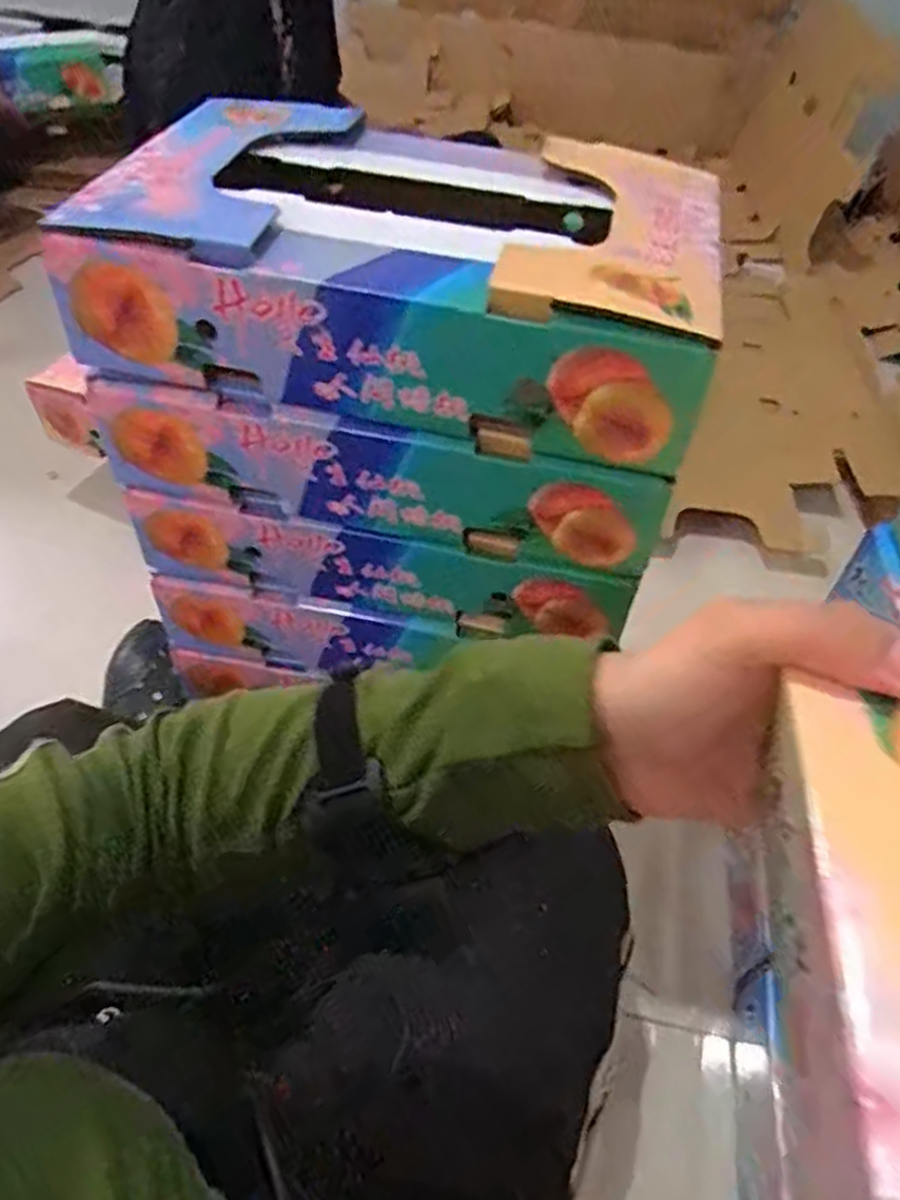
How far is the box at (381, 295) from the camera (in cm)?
55.5
